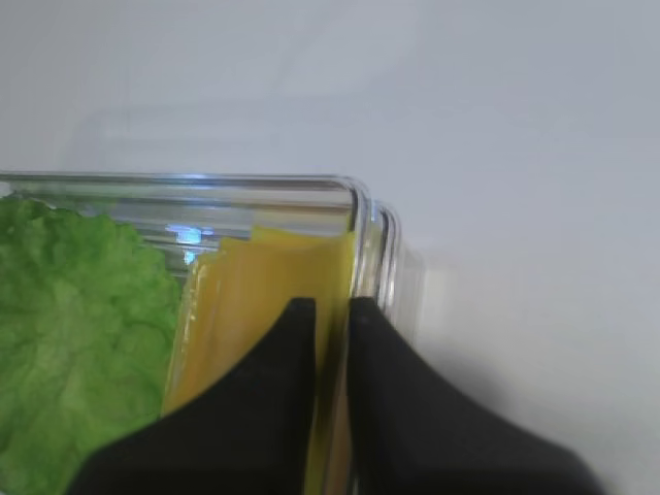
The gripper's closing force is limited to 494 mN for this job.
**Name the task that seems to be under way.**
Handling food items in a clear container

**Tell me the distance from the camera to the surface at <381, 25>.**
226 mm

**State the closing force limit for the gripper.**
The closing force limit is 494 mN.

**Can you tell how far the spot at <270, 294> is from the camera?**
171 mm

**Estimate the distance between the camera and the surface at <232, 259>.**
189 mm

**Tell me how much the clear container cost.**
The photo can't show what the container cost.

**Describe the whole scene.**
A clear, shiny-edged container sits on a pale surface, holding a ruffled green item that looks like lettuce and a flat yellow-orange item. Dark, blurry gripper fingers reach in from the bottom of the view, over the yellow item and the container's edge.

